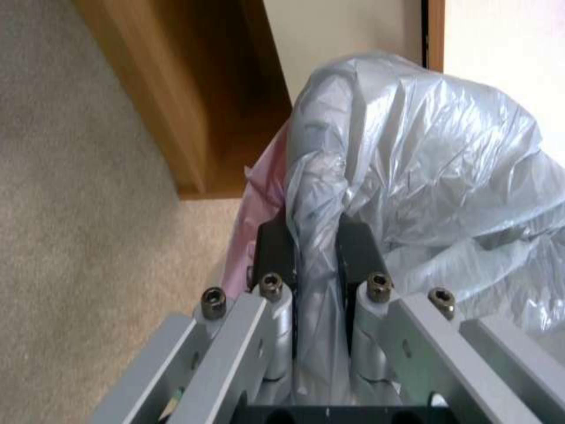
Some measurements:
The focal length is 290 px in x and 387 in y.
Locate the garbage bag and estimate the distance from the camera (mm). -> x=441, y=171, 158 millimeters
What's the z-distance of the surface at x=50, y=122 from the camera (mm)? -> Approximately 355 millimeters
